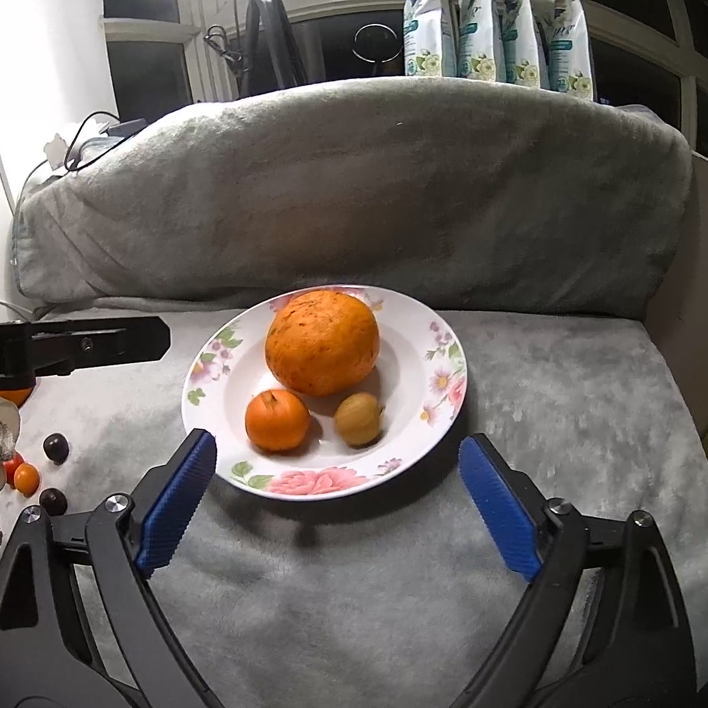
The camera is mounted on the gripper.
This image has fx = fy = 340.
<question>Looking at the small mandarin, how wide is it, in millimetres?</question>
<answer>38</answer>
<question>depth of the floral plate
Give it in millimetres.</question>
<answer>222</answer>
<question>Which sits in front relative to the camera, the blanket-covered backrest or the small mandarin?</question>
<answer>small mandarin</answer>
<question>Depth estimate for the small brown fruit, please. Give it in millimetres.</question>
<answer>176</answer>
